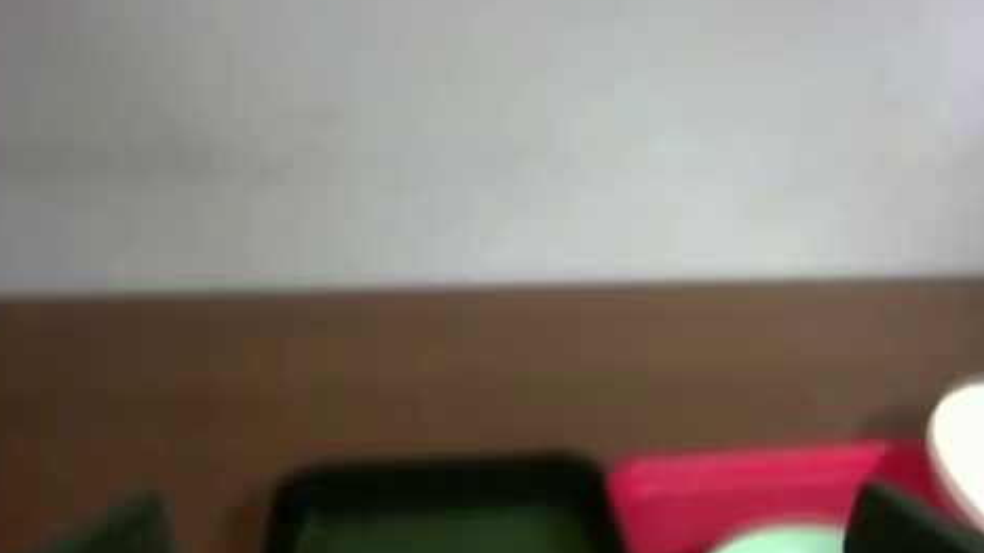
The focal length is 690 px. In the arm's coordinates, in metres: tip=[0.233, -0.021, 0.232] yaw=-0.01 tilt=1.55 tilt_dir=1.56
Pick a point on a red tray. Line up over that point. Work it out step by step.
Red tray: pixel (689, 499)
Where the gripper would land: below the picture
Error right in the picture: about 0.129 m
Error up in the picture: about 0.257 m
Picture right, in the arm's axes = (cos(yaw), sin(yaw)) = (cos(-0.01), sin(-0.01)) = (1.000, -0.010)
Picture up, in the arm's axes = (-sin(yaw), cos(yaw)) = (0.010, 1.000)
Move = error right * picture right + error up * picture up = 0.129 * (1.000, -0.010) + 0.257 * (0.010, 1.000) = (0.132, 0.256) m
Target = tip + move = (0.233, -0.021) + (0.132, 0.256) = (0.365, 0.235) m
Length of the move = sqrt(0.132^2 + 0.256^2) = 0.288 m
Lined up before the move (within 0.02 m)? 0.288 >= 0.02, so no
